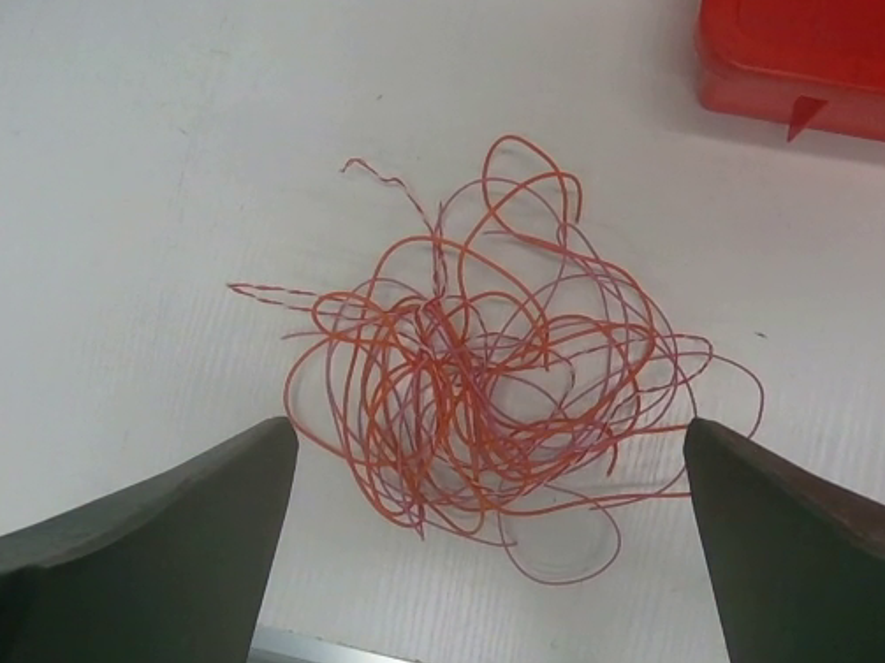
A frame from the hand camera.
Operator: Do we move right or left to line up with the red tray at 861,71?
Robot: Right
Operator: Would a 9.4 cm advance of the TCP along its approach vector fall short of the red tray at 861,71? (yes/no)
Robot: Yes
